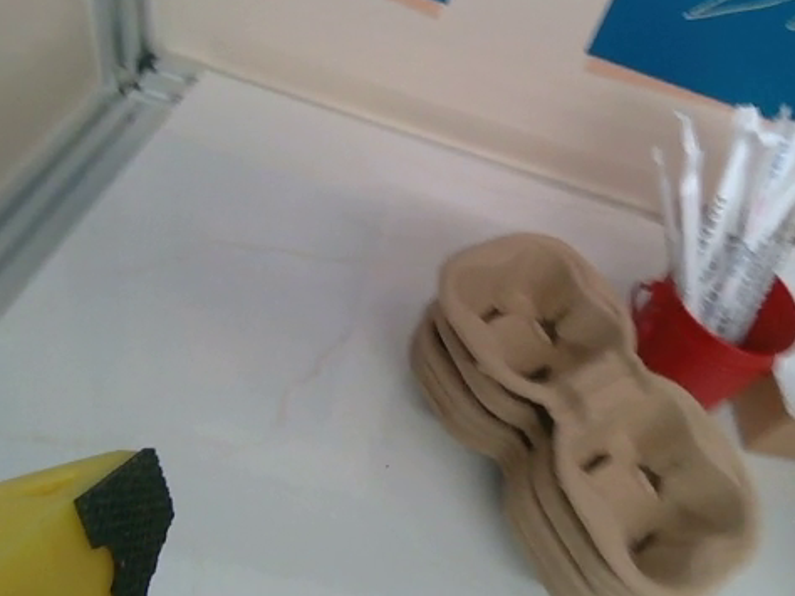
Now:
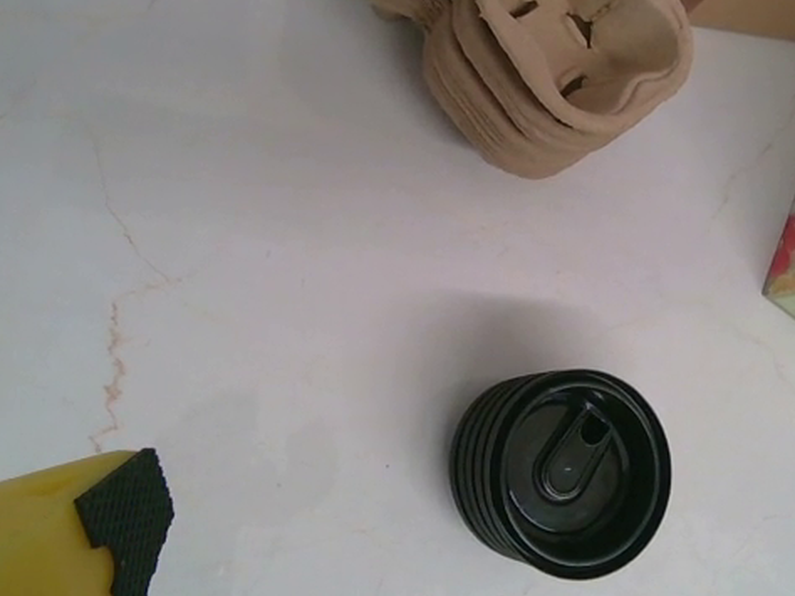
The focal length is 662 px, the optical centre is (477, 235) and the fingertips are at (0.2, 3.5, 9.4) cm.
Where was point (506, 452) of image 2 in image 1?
out of view
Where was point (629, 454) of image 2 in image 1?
out of view
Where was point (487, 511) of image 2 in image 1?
out of view
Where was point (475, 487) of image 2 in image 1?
out of view
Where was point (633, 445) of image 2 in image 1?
out of view
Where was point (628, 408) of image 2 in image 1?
out of view
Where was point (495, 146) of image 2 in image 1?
out of view
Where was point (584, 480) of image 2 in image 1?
out of view
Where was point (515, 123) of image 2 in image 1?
[588, 580]
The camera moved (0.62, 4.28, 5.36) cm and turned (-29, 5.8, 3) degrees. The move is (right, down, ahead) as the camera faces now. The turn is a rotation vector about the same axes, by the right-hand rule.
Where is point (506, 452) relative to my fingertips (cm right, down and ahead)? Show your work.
In image 1: out of view, so can't triangulate
Depth by eye ≈ 29.0 cm
Right of the camera = (x − centre x) × depth ÷ focal length = (506 − 477) × 29.0 ÷ 662 = 1.3 cm
Down from the camera = (y − centre y) × depth ÷ focal length = (452 − 235) × 29.0 ÷ 662 = 9.5 cm
Offset = (right, down, depth) − fingertips = (1.3, 9.5, 29.0) − (0.2, 3.5, 9.4) = (1.1, 6.0, 19.6) cm
Is that point where the fingertips would close? no
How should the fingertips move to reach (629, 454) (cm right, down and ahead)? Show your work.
In image 1: out of view, so can't triangulate
Depth by eye ≈ 32.3 cm
Right of the camera = (x − centre x) × depth ÷ focal length = (629 − 477) × 32.3 ÷ 662 = 7.4 cm
Down from the camera = (y − centre y) × depth ÷ focal length = (454 − 235) × 32.3 ÷ 662 = 10.7 cm
Offset = (right, down, depth) − fingertips = (7.4, 10.7, 32.3) − (0.2, 3.5, 9.4) = (7.2, 7.2, 22.9) cm
Is that point where the fingertips would close? no
